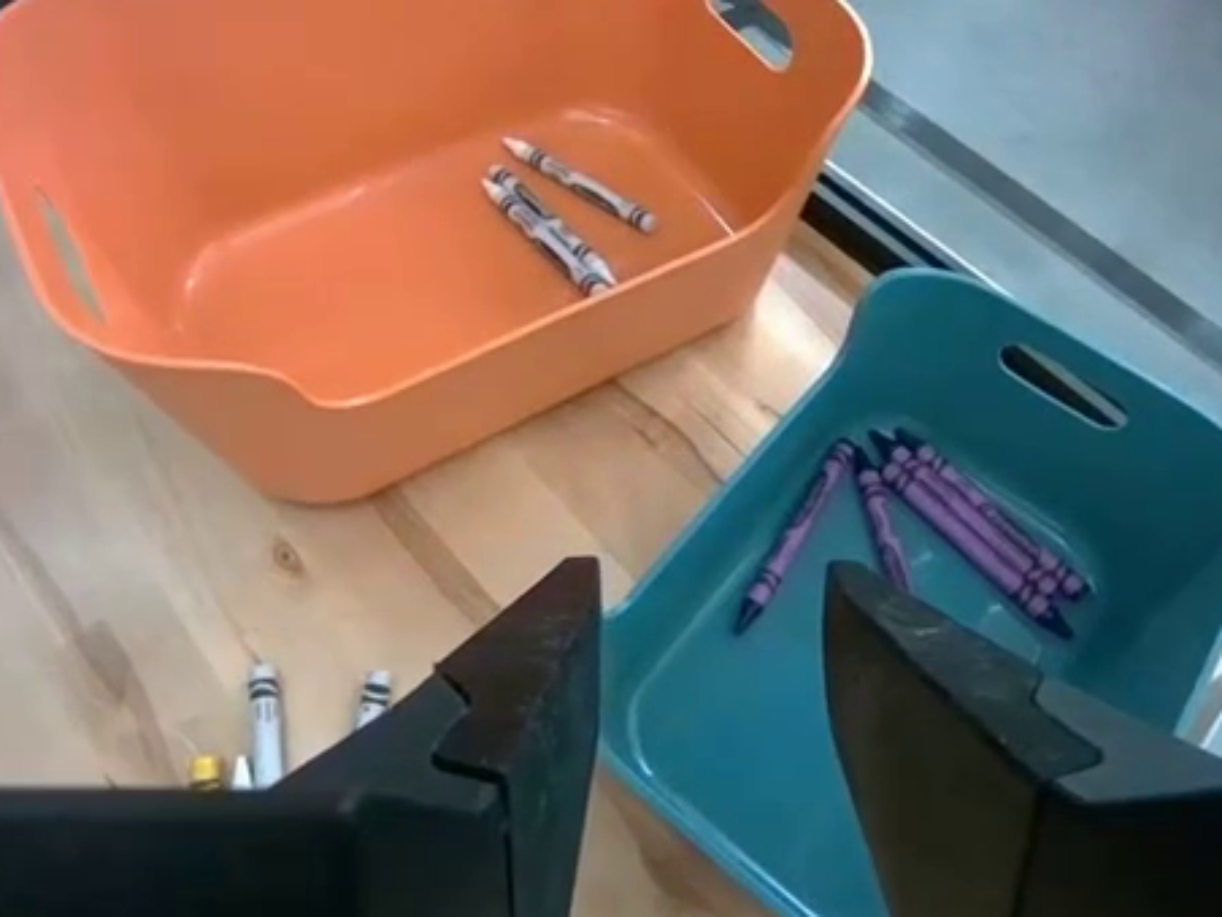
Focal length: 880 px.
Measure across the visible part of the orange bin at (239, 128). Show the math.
True span ≈ 24.3 cm
Edges: (14, 240), (782, 240)
Apparent span = 782 − 14 = 768 px
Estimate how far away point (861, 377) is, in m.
0.332
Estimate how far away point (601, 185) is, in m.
0.420
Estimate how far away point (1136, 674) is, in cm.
26.8
